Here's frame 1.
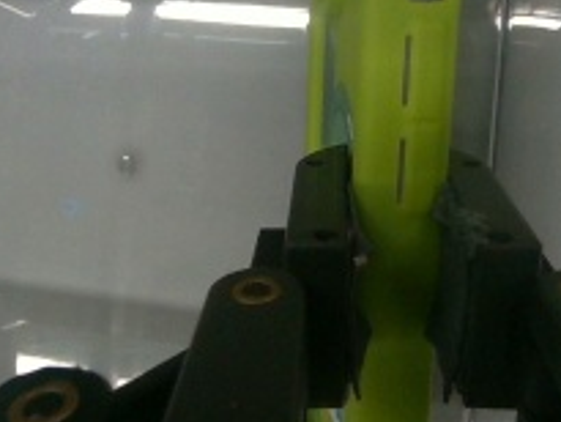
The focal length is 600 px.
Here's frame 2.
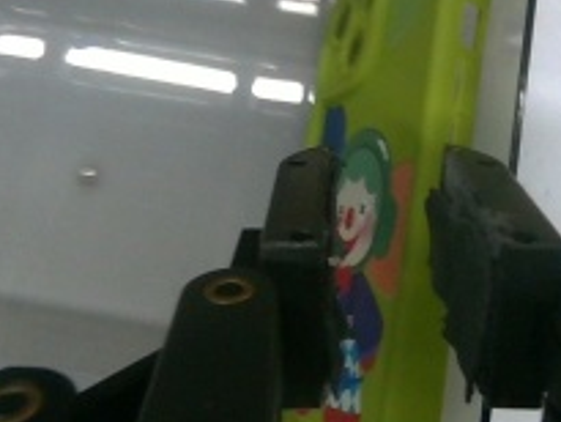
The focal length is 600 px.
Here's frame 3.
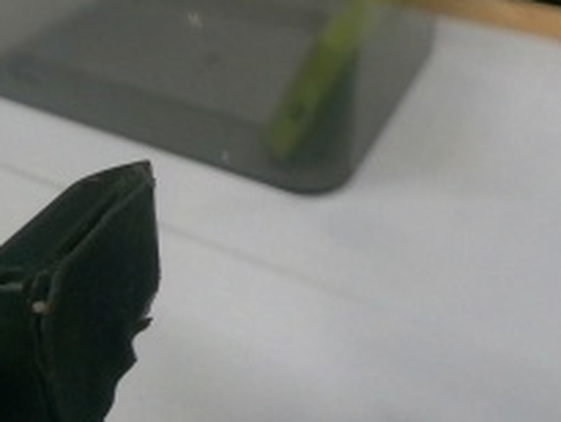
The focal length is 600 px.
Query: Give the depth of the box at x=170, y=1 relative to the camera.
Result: about 22.4 centimetres
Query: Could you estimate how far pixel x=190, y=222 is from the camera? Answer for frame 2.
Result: about 20.5 centimetres
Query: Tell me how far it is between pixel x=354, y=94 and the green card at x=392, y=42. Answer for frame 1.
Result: about 1.1 centimetres
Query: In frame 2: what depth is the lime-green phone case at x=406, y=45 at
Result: about 13.5 centimetres
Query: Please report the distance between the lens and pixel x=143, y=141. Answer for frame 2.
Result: about 20.9 centimetres
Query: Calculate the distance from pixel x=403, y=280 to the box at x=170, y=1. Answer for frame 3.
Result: about 13.8 centimetres
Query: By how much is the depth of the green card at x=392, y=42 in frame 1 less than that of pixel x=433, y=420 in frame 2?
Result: 4.7 centimetres
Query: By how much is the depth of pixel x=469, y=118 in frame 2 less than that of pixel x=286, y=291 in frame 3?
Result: 11.5 centimetres
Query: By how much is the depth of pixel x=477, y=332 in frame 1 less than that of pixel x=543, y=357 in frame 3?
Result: 12.5 centimetres
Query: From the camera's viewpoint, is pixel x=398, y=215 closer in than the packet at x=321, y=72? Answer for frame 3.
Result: no
